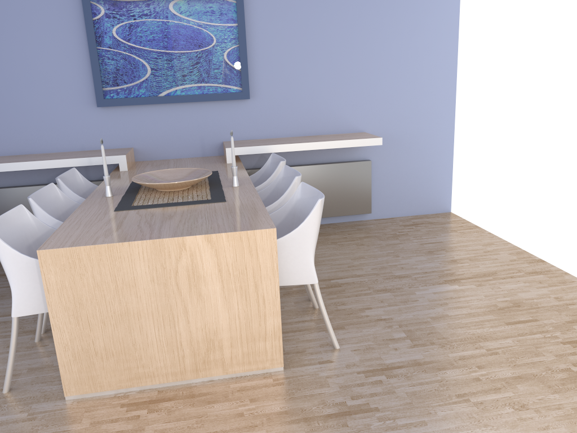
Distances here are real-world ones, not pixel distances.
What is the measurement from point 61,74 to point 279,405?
128 inches

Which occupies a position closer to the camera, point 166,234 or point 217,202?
point 166,234

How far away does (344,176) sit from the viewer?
4581 mm

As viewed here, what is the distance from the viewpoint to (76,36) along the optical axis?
3.98 metres

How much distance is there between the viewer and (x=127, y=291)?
2.18 metres

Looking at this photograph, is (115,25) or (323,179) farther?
(323,179)

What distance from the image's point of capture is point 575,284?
3197 millimetres

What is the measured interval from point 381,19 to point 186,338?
10.9 feet

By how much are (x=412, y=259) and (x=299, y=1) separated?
2.32m

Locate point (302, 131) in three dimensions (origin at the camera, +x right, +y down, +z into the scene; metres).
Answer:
(0.13, -0.76, 4.49)

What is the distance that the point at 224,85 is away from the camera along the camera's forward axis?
4205mm

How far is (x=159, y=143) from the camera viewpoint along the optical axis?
4303 millimetres

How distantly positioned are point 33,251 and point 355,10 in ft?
10.5

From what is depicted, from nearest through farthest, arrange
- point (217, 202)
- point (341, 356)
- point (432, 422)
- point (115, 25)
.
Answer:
point (432, 422) → point (341, 356) → point (217, 202) → point (115, 25)

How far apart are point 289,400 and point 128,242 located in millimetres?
979

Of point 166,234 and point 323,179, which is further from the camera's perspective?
point 323,179

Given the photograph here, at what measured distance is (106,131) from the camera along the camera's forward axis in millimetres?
4204

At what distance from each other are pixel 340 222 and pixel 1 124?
3.02 metres

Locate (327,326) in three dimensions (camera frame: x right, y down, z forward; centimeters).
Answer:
(20, 56, 255)

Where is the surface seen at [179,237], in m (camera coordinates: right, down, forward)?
(-0.47, 0.09, 2.15)

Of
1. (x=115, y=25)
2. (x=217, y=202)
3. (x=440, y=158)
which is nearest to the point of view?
(x=217, y=202)

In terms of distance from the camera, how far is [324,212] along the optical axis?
464 cm

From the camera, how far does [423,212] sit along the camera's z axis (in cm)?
490
